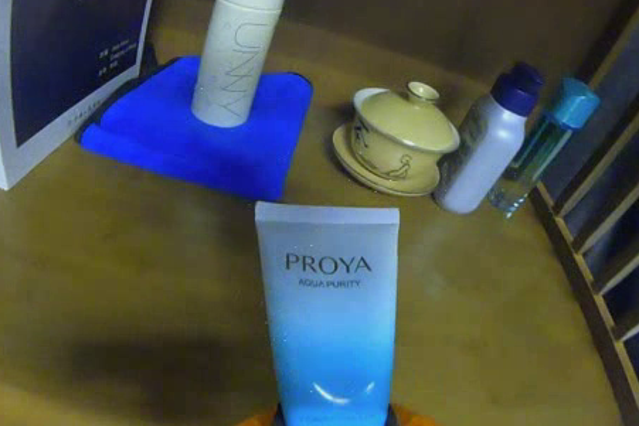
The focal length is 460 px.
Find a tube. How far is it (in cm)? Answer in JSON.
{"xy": [325, 244], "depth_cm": 11.2}
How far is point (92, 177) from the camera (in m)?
0.258
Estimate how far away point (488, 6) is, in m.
0.341
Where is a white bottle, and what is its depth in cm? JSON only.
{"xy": [495, 123], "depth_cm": 29.4}
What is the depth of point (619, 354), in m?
0.264
